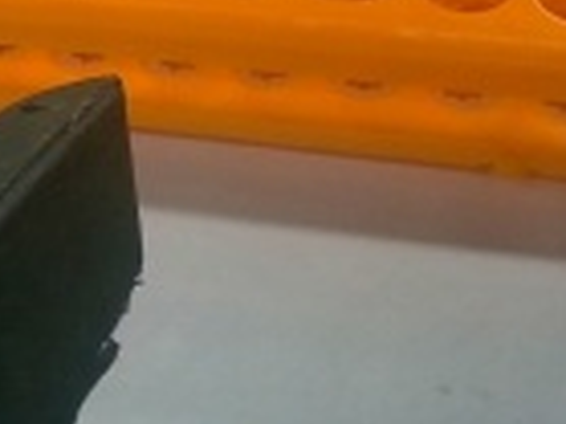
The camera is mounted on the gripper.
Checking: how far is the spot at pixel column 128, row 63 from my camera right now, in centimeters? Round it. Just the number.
20
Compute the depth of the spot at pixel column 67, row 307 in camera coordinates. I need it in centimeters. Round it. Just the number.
9
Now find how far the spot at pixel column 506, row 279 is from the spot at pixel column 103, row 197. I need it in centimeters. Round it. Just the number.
11
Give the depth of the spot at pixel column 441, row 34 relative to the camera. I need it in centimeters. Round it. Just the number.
16
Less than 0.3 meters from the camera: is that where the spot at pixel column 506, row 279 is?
Yes
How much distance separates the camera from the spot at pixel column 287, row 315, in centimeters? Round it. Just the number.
19
